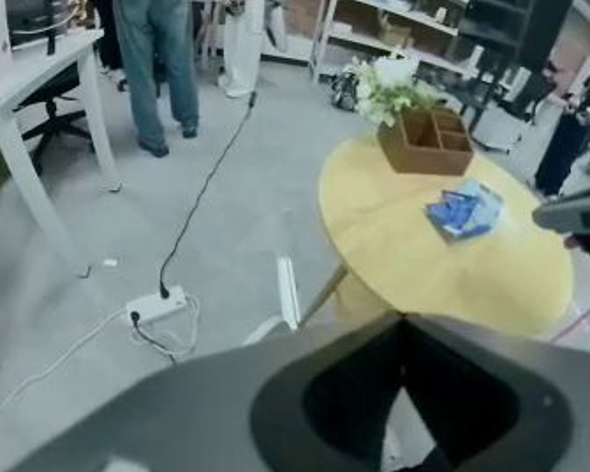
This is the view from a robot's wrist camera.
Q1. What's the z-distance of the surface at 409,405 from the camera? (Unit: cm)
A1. 84.6

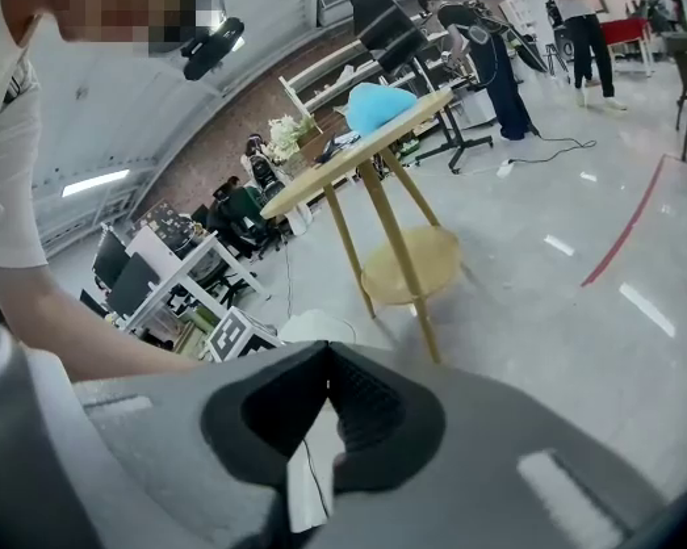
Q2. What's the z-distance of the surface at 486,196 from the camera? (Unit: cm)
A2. 106.1

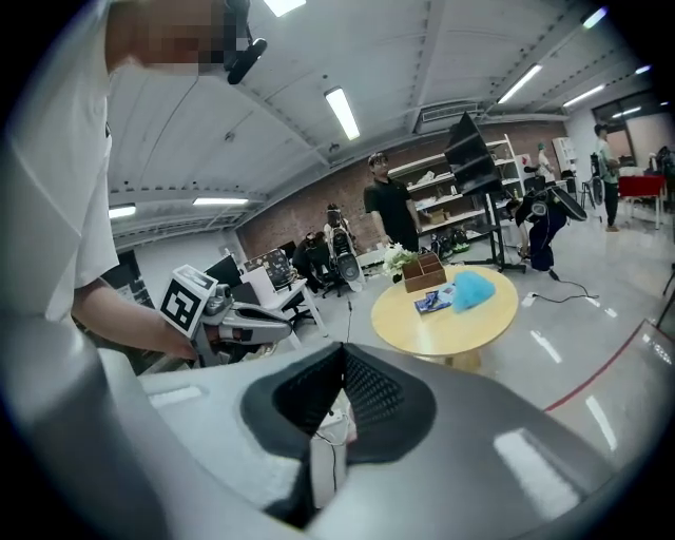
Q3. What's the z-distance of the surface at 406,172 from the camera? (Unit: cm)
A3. 300.4

